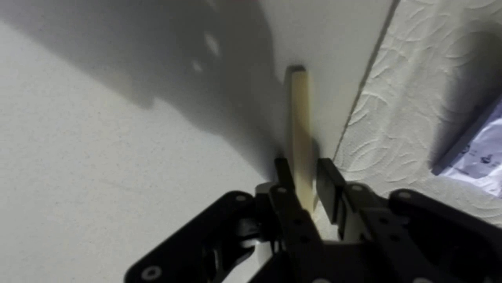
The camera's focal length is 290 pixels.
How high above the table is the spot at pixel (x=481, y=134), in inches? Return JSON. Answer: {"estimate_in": 0.6}
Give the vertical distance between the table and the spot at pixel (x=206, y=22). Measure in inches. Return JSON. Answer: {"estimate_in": 0.0}
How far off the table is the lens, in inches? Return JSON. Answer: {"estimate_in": 6.2}
